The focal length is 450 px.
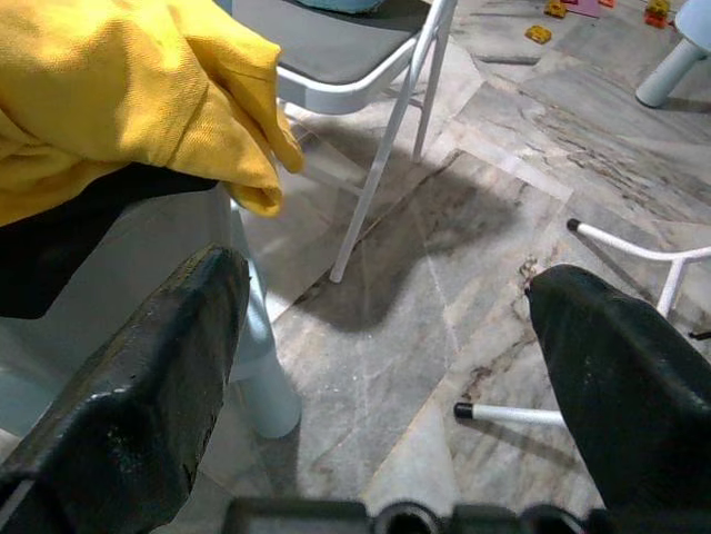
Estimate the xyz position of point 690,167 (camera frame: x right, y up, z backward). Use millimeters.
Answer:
(890, 262, -1190)

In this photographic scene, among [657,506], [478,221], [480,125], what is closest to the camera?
[657,506]

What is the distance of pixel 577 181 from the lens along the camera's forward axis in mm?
1111

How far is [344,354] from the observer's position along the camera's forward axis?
2.637 feet

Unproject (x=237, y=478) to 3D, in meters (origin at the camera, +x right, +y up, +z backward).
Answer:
(-0.180, -0.324, -0.683)

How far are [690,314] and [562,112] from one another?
2.077 feet

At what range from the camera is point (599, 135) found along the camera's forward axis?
122.4cm

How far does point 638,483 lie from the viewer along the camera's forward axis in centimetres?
6.7

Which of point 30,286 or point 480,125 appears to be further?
point 480,125

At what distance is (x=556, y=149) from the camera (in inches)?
46.00

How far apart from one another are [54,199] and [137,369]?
183 mm

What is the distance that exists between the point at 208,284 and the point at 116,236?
7.51 inches

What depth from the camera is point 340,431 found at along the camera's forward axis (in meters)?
0.733

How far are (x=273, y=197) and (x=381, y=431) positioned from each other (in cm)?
59.2

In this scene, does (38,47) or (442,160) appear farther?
(442,160)

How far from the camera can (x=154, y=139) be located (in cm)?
19.7

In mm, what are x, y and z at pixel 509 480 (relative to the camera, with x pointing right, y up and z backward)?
(247, -344, -723)

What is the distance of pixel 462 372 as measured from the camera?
0.811 meters

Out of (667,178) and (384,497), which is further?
(667,178)

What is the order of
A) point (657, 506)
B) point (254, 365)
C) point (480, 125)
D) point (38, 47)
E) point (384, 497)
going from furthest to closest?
point (480, 125) → point (384, 497) → point (254, 365) → point (38, 47) → point (657, 506)

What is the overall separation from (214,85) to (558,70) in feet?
4.738

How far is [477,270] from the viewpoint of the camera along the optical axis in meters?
0.930

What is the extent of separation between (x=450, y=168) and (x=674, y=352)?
106.3cm
